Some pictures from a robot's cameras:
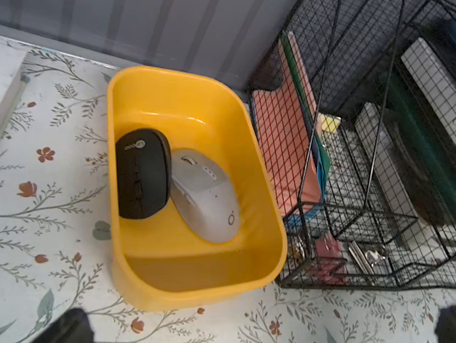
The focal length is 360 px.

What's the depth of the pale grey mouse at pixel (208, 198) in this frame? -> About 0.372 m
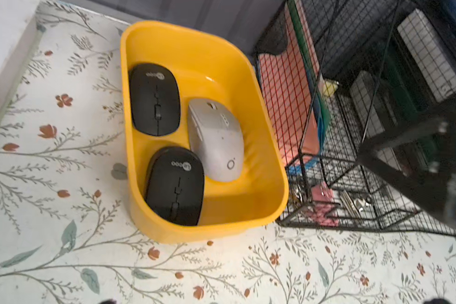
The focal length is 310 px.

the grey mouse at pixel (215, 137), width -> About 0.062 m
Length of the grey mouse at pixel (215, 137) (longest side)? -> About 0.093 m
